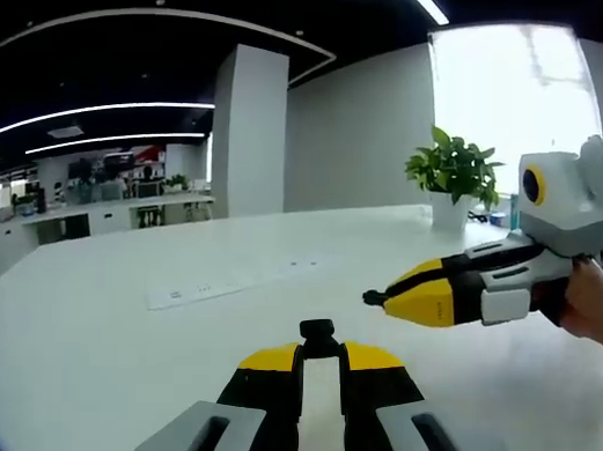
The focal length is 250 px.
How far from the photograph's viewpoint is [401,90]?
2139mm

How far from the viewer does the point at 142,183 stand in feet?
9.151

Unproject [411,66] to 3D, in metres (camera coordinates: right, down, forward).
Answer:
(1.118, -1.681, 1.989)

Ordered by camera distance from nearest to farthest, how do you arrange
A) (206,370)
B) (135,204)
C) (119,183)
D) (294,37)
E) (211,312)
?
(206,370), (211,312), (135,204), (294,37), (119,183)

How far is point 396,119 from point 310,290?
2.463 m

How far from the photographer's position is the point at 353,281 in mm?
343

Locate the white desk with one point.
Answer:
(96,322)

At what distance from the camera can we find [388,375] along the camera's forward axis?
2.73 inches

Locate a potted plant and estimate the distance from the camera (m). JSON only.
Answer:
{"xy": [453, 178], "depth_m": 0.659}

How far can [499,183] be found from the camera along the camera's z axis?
159.4cm

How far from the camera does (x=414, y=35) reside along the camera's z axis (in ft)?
6.083

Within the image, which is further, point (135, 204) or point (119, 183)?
point (119, 183)

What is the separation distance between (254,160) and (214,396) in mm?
2339

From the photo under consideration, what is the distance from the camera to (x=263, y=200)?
2.444 meters

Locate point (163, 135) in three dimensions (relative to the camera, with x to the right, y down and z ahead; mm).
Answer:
(-3058, -1985, 4565)

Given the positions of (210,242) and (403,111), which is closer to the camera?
(210,242)

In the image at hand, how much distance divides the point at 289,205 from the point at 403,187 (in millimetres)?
1866

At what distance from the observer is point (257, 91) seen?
2182 mm

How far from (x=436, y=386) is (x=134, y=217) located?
89.93 inches
